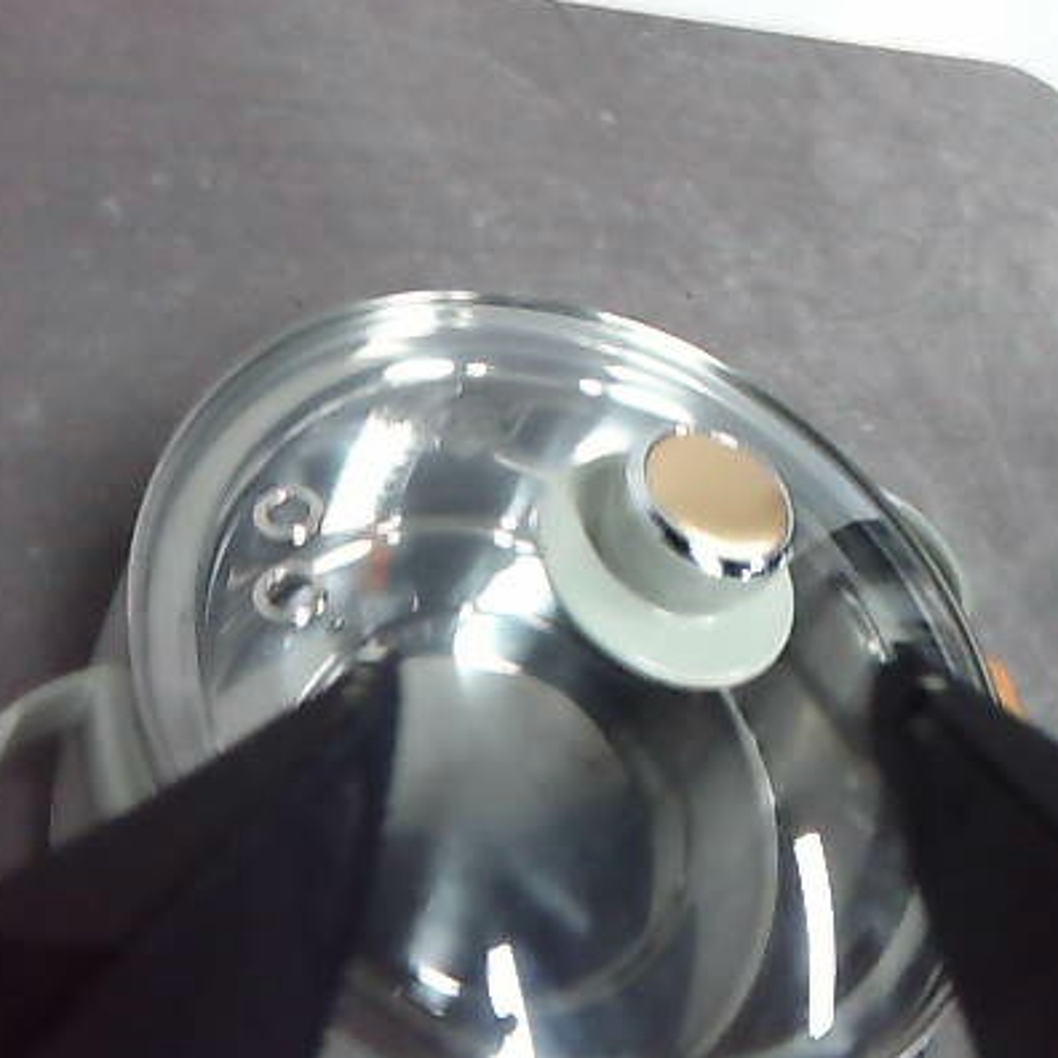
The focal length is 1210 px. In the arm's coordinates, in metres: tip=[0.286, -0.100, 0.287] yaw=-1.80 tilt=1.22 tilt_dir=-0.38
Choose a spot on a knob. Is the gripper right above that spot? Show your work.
Knob: at (690, 549)
Going straight down, the gripper lands: below the image
Error right in the image: about 0.044 m
Error up in the image: about 0.105 m
Image right, in the arm's axes = (cos(yaw), sin(yaw)) = (cos(-1.80), sin(-1.80)) = (-0.227, -0.974)
Image up, in the arm's axes = (-sin(yaw), cos(yaw)) = (0.974, -0.227)
Move = error right * image right + error up * image up = 0.044 * (-0.227, -0.974) + 0.105 * (0.974, -0.227) = (0.092, -0.067) m
Goal = tip + move = (0.286, -0.100) + (0.092, -0.067) = (0.378, -0.167) m
Distance to move = sqrt(0.092^2 + (-0.067)^2) = 0.114 m
Lined up (within 0.02 m)? 0.114 >= 0.02, so no
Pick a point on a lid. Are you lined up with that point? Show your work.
Lid: at (490, 682)
Going straight down, the gripper lands: below the image
Error right in the image: about 0.035 m
Error up in the image: about 0.160 m
Image right, in the arm's axes = (cos(yaw), sin(yaw)) = (cos(-1.80), sin(-1.80)) = (-0.227, -0.974)
Image up, in the arm's axes = (-sin(yaw), cos(yaw)) = (0.974, -0.227)
Move = error right * image right + error up * image up = 0.035 * (-0.227, -0.974) + 0.160 * (0.974, -0.227) = (0.148, -0.070) m
Goal = tip + move = (0.286, -0.100) + (0.148, -0.070) = (0.434, -0.170) m
Distance to move = sqrt(0.148^2 + (-0.070)^2) = 0.164 m
Lined up (within 0.02 m)? 0.164 >= 0.02, so no
